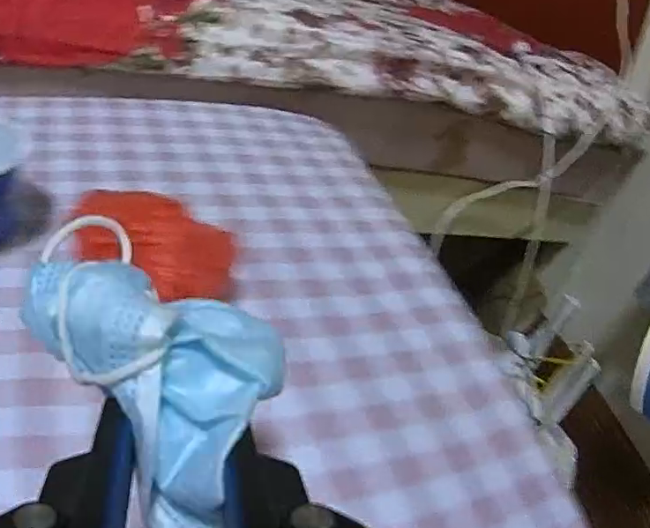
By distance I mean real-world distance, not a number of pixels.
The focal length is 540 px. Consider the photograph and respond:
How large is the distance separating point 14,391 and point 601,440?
1.05 meters

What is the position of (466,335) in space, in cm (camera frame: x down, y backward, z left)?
(3.9, -30.3, -8.3)

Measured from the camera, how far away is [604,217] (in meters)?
0.97

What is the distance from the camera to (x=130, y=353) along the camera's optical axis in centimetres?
10.6

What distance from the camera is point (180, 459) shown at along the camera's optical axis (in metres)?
0.10

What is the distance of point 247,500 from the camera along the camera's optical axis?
84mm

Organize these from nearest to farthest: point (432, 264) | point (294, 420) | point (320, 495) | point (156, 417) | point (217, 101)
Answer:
point (156, 417) < point (320, 495) < point (294, 420) < point (432, 264) < point (217, 101)

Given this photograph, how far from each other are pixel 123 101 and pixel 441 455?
376 millimetres

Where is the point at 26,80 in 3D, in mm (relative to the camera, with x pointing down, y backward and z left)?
(-171, -411, 259)

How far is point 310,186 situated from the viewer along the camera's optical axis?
15.55 inches

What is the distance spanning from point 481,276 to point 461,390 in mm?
858

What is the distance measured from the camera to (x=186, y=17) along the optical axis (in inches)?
18.65

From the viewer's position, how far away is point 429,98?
0.60 metres

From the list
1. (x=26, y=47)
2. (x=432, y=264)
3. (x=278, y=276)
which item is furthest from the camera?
(x=26, y=47)

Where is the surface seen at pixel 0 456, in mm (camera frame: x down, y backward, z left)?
(72, -163, 116)

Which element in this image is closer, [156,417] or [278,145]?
[156,417]

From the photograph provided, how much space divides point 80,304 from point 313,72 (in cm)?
47.2

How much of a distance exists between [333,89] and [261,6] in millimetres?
117

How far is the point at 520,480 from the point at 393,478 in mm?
68

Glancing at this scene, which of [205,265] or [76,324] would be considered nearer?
[76,324]

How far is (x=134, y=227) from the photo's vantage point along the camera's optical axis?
220mm

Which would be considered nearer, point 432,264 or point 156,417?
point 156,417

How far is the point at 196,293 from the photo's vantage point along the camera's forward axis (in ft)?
0.70
